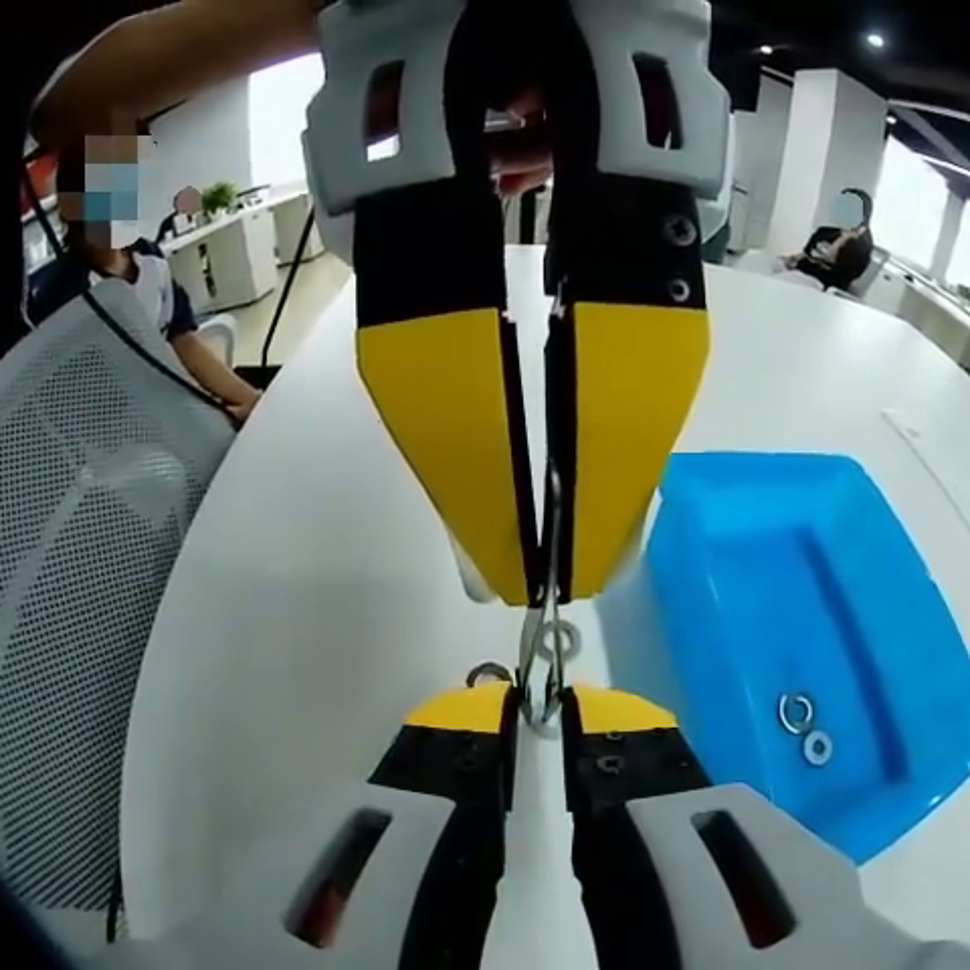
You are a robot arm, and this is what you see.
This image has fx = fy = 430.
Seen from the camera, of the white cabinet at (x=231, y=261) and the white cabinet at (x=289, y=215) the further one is the white cabinet at (x=289, y=215).
